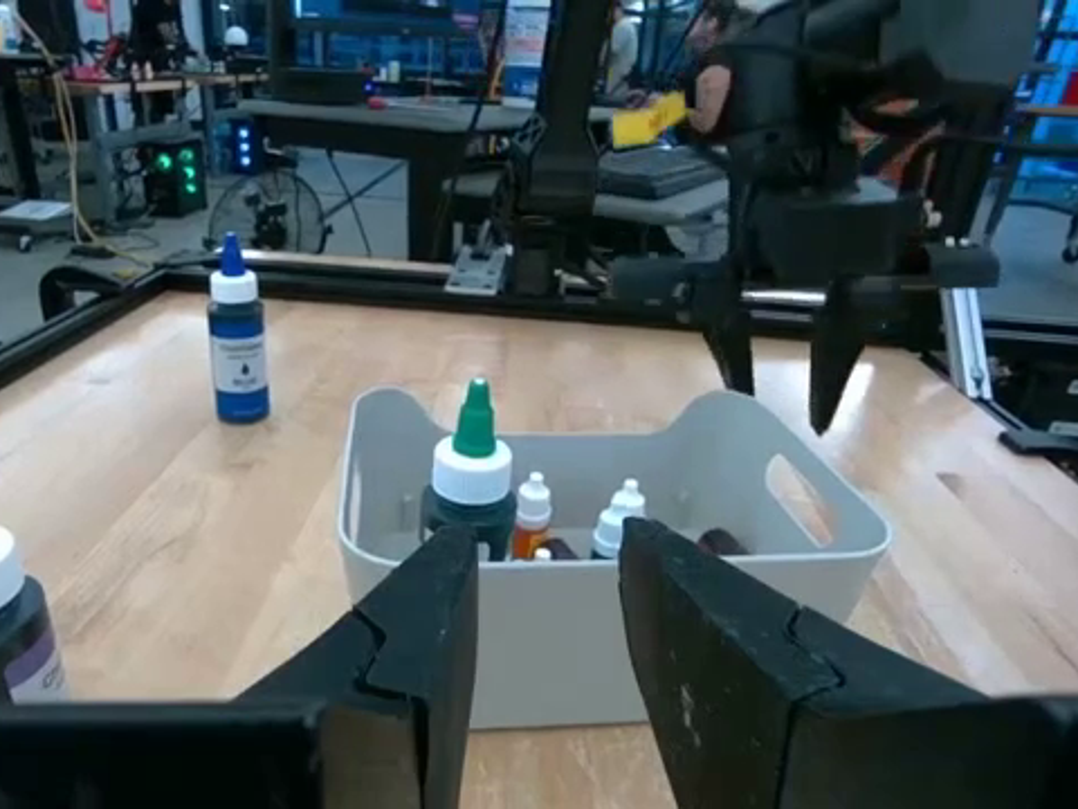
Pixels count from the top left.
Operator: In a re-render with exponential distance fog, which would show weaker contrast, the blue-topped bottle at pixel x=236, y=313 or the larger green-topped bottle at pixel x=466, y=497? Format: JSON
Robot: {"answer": "the blue-topped bottle"}
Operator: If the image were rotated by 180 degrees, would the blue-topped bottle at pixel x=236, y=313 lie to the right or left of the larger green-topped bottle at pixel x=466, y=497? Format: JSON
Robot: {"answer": "right"}
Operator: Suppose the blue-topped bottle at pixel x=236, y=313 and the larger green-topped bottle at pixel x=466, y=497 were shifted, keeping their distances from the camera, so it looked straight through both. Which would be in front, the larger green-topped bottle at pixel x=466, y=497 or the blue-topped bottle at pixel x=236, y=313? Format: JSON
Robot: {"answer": "the larger green-topped bottle"}
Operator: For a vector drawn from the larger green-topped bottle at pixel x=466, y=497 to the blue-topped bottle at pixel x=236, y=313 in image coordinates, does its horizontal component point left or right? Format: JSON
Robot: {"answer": "left"}
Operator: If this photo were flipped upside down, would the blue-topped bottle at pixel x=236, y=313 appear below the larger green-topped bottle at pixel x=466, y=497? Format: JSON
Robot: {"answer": "yes"}
